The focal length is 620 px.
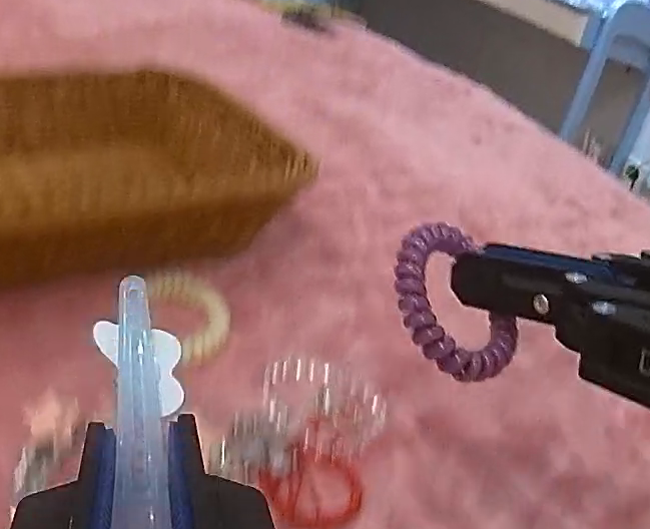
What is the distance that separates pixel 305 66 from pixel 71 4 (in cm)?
36.3

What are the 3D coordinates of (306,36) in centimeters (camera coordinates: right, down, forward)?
(-1.4, -34.9, 91.2)

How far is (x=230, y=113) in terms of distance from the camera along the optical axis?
0.395 m

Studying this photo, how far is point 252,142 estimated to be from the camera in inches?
14.87

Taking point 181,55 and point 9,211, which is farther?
point 181,55

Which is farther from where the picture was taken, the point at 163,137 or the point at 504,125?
the point at 504,125

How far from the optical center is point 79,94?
1.283 feet

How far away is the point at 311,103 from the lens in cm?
63.0

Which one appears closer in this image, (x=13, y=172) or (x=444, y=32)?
(x=13, y=172)

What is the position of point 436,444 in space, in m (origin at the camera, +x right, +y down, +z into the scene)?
(0.055, 0.082, 0.279)

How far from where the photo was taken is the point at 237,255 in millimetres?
358

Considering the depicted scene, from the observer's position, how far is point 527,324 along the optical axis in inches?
15.36

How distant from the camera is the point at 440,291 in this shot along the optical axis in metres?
0.390

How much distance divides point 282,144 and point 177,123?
0.109m

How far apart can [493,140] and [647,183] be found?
1.324m

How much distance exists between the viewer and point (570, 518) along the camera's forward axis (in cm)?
26.4

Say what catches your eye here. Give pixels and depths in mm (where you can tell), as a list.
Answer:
- brown wicker basket (35, 176): 360 mm
- pale blue translucent hair clip (137, 387): 125 mm
- cream spiral tie (215, 312)

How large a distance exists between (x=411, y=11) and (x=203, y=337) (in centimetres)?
211.8
